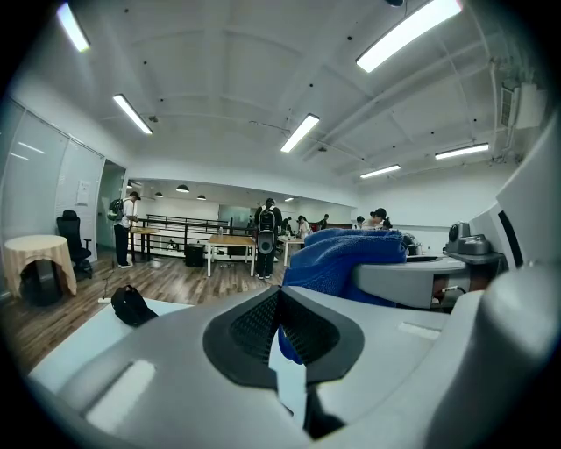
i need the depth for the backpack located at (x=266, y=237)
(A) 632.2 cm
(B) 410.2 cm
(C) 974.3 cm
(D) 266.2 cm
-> (D)
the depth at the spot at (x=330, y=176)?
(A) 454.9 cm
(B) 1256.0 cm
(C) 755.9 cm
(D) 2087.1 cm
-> (A)
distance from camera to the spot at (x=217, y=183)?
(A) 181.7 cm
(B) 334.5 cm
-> (B)
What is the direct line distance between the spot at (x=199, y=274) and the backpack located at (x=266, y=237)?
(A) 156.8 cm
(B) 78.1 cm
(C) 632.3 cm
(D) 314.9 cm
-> (A)
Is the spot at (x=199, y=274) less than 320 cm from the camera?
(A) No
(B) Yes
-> (B)
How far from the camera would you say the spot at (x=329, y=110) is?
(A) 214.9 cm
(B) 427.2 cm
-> (A)
